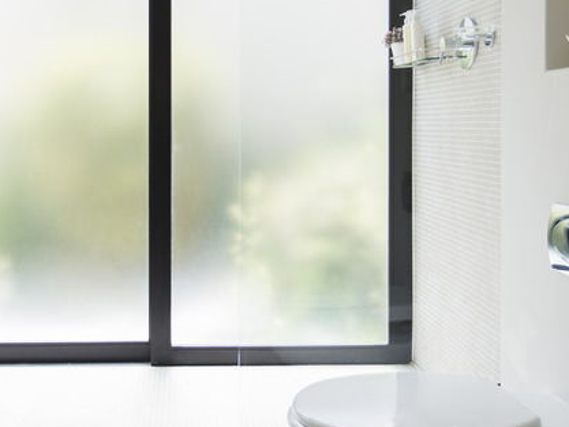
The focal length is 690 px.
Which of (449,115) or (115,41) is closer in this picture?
(449,115)

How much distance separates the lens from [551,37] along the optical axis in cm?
169

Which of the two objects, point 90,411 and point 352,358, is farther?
point 90,411

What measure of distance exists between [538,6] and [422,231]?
66 centimetres

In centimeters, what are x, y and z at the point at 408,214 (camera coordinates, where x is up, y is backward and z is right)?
(0, -202, 34)

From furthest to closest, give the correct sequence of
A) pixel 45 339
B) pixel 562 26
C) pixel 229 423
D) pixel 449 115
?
pixel 45 339 → pixel 229 423 → pixel 449 115 → pixel 562 26

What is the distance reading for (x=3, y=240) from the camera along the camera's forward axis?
2.95m

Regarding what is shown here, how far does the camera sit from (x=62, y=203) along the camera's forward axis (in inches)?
117

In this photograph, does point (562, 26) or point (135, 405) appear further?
point (135, 405)

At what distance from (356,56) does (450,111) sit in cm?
30

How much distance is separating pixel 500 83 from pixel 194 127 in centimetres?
145

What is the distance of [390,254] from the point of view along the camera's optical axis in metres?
2.03

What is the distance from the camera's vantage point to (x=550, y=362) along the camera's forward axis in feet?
5.74

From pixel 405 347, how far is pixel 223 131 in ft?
4.42

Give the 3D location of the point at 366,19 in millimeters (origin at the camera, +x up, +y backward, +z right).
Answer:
(553, -1964, 231)

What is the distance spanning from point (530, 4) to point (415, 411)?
101cm

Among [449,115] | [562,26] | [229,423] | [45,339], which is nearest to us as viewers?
[562,26]

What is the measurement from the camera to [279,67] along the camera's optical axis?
1.98 meters

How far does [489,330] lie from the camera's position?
2033 millimetres

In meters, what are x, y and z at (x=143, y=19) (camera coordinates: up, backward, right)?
(0.87, -2.96, -0.62)

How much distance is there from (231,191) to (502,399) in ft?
5.64

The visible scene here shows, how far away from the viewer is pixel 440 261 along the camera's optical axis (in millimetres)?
2026

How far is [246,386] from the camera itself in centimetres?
210
